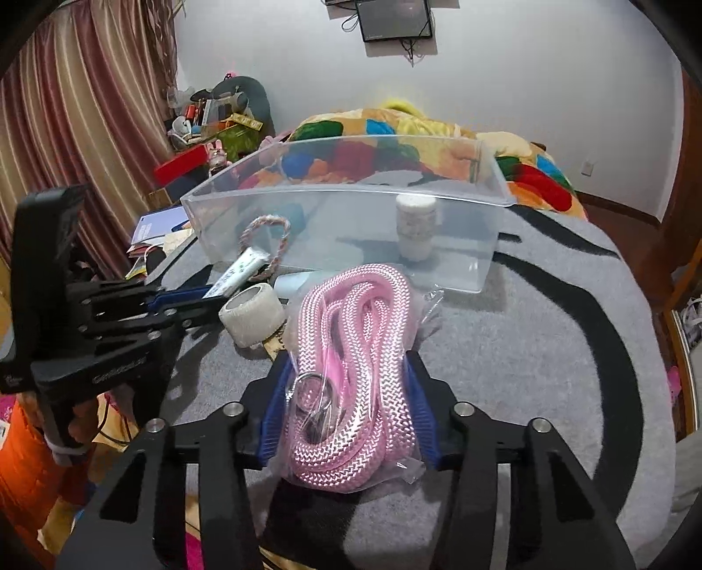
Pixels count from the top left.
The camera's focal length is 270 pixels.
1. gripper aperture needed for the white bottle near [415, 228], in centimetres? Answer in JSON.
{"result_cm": 2.3}
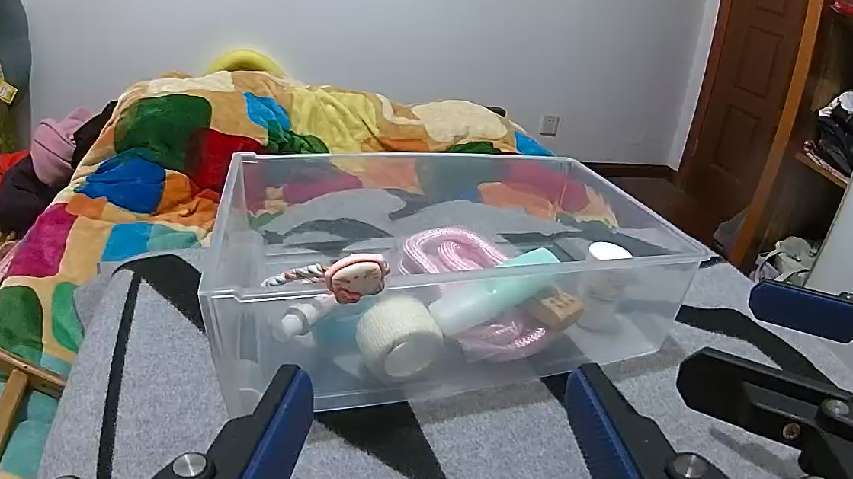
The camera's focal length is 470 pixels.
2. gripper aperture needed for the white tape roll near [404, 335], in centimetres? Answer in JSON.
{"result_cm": 3.6}
